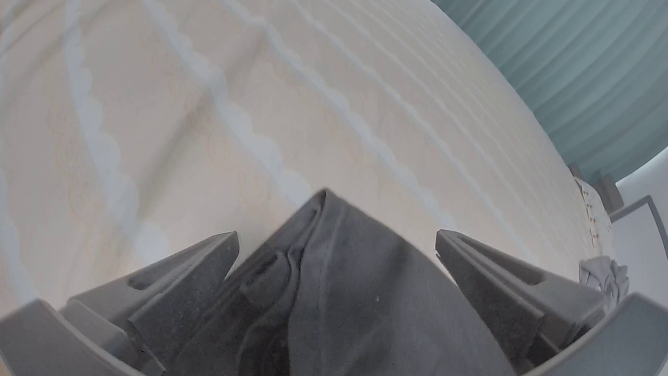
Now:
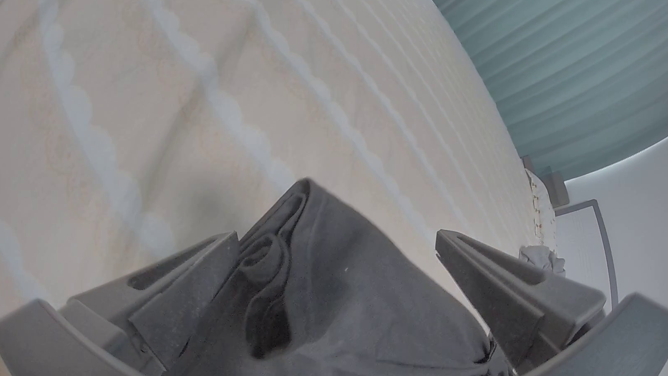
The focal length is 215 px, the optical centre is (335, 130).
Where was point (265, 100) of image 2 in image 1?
[276, 110]
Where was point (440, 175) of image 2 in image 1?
[483, 187]
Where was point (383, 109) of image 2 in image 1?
[410, 118]
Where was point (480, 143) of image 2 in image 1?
[522, 151]
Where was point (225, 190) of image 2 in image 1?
[229, 200]
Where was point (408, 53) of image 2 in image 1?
[430, 65]
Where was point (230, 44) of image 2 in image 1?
[241, 61]
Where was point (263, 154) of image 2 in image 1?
[274, 164]
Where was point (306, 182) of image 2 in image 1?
[323, 192]
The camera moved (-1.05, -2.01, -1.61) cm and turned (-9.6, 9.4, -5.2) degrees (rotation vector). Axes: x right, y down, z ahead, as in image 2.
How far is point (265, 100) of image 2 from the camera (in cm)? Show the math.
Same point in image 1: (276, 110)
Lens distortion: small
Without the rotation = (276, 110) rotated by (9.6, -9.4, 5.2) degrees = (237, 63)
Parallax in y = 63 - 100 = -37 px
Pixels from centre = 63 - 130 = -67 px
Depth = (focal length * move down - pixels from centre * move ahead) / parallax = (215 * (-2.01) - (-67) * (-1.61)) / (-37) = (-432.15 - 107.87) / (-37) = -540.02 / (-37) = 14.6 cm
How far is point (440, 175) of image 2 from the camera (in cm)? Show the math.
Same point in image 1: (483, 187)
Lens distortion: too large to triangulate
Depth ≈ 27.6 cm
